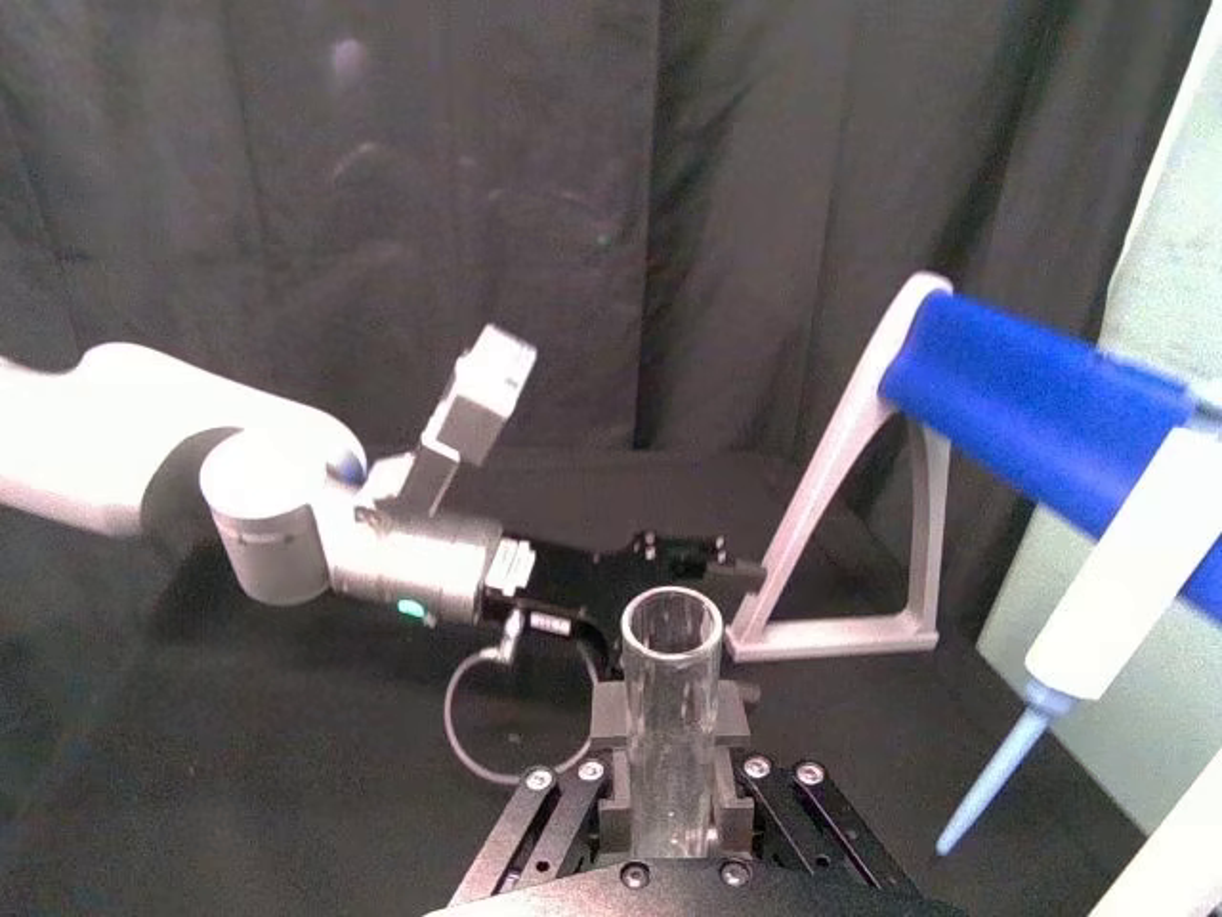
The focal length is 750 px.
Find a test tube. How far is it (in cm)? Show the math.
Pixel: (673, 621)
Edges: (629, 722), (715, 722)
Size in the image = 715 - 629 = 86 px
Physical size ≈ 1.5 cm
Depth = focal length * physical size / size in the image = 750 * 1.5 / 86 = 13.1 cm
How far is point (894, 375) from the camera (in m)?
0.46
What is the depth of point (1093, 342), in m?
0.82
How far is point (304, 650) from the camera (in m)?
0.50
